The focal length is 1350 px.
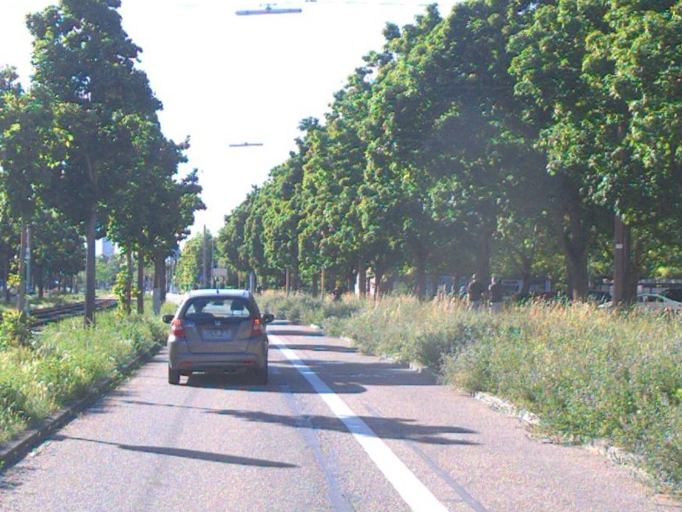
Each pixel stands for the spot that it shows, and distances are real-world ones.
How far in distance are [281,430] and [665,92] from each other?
1810 cm

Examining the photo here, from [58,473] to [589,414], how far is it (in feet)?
16.7

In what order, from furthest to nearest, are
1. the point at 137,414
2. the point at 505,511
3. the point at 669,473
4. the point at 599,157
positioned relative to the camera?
1. the point at 599,157
2. the point at 137,414
3. the point at 669,473
4. the point at 505,511

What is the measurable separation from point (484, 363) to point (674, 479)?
902 cm

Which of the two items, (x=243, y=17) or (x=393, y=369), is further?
(x=243, y=17)

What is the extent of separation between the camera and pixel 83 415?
16122mm

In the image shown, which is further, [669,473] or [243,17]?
[243,17]

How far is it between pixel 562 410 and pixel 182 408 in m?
5.51

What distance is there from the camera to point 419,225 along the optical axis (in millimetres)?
56675

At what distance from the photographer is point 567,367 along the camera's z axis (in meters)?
14.9

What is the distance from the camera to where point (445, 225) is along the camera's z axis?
185ft

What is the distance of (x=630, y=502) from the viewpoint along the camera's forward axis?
32.6 feet

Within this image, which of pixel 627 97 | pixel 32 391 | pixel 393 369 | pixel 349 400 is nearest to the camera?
pixel 32 391

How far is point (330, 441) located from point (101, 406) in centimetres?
521

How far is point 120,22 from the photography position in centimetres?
3107

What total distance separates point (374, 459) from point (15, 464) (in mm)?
3239

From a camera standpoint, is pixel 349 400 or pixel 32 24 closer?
pixel 349 400

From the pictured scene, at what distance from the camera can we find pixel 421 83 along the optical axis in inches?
1640

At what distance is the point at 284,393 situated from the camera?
2023 cm

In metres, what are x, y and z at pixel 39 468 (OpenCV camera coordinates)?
(-2.61, 1.75, 11.55)

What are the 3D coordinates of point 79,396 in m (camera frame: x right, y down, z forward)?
(-3.52, 1.80, 17.96)

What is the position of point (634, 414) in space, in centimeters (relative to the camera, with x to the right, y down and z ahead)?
(262, 135, 1219)

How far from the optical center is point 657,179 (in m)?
34.0
